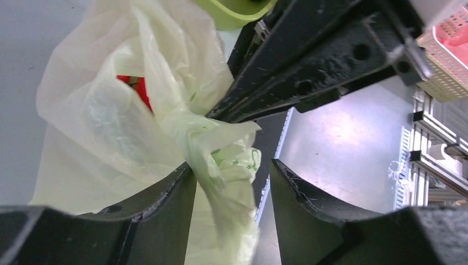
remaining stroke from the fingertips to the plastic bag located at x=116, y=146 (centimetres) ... 2.2
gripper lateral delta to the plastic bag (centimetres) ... left: 8.5
